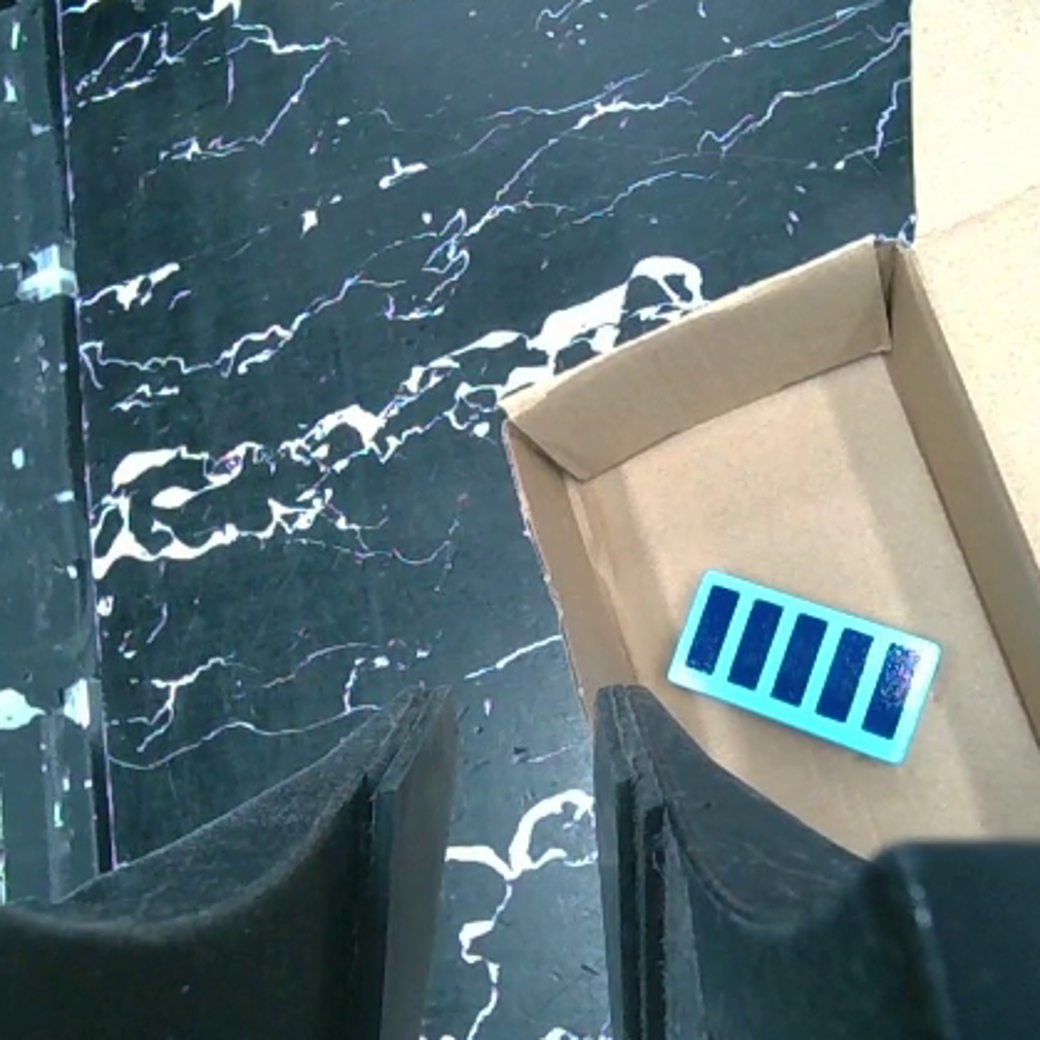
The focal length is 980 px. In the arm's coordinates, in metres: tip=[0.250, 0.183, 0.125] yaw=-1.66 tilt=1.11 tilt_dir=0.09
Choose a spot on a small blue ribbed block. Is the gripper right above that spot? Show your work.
Small blue ribbed block: at (842, 676)
Spot straight below the gripper: (672, 740)
Error right in the picture: about 0.044 m
Error up in the picture: about 0.013 m
Picture right, in the arm's axes = (cos(yaw), sin(yaw)) = (cos(-1.66), sin(-1.66)) = (-0.089, -0.996)
Picture up, in the arm's axes = (-sin(yaw), cos(yaw)) = (0.996, -0.089)
Move = error right * picture right + error up * picture up = 0.044 * (-0.089, -0.996) + 0.013 * (0.996, -0.089) = (0.009, -0.045) m
Goal = tip + move = (0.250, 0.183) + (0.009, -0.045) = (0.259, 0.138) m
Distance to move = sqrt(0.009^2 + (-0.045)^2) = 0.046 m
Lined up (within 0.02 m)? 0.046 >= 0.02, so no
